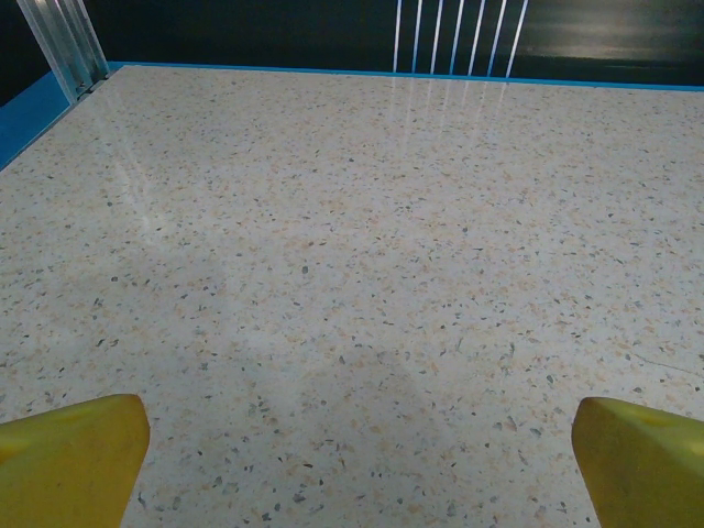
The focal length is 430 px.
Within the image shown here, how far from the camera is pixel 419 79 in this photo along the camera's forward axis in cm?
38.9

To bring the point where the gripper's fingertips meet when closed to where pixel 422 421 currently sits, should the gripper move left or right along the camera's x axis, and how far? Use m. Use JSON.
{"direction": "right", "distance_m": 0.027}

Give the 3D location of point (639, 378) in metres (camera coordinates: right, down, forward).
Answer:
(0.124, 0.050, 0.183)

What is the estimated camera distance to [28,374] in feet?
0.601

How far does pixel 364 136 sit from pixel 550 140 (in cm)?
13.9

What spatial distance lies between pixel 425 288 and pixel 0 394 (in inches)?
7.58

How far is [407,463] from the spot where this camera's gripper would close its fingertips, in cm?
7.9

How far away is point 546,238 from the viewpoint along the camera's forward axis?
24.3 centimetres

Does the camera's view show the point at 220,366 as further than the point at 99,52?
No

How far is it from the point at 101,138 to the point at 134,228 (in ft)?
0.389

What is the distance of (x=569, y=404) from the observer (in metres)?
0.175

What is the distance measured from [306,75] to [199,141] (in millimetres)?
136

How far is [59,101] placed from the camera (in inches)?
15.16

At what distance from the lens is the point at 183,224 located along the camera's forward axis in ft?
0.822

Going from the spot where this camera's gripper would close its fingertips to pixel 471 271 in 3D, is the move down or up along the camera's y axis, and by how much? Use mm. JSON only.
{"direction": "up", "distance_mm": 30}

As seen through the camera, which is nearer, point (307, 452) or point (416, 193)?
point (307, 452)

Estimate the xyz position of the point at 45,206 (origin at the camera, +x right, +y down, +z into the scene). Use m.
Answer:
(-0.190, -0.035, 0.263)

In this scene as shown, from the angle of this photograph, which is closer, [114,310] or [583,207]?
[114,310]

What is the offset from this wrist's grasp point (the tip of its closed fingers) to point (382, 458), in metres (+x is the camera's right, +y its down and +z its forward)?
(0.010, 0.039, 0.067)

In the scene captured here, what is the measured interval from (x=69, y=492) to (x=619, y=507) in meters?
0.098

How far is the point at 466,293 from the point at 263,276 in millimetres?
104

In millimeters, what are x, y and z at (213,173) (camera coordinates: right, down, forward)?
(-93, -61, 287)

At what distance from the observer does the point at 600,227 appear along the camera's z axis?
250mm

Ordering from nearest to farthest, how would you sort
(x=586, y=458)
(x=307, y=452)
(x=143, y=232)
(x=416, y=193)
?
(x=586, y=458)
(x=307, y=452)
(x=143, y=232)
(x=416, y=193)

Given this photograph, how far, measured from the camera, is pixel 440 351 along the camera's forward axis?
0.192 metres

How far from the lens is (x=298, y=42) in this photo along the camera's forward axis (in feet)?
1.378

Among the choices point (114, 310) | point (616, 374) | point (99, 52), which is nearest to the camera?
point (616, 374)
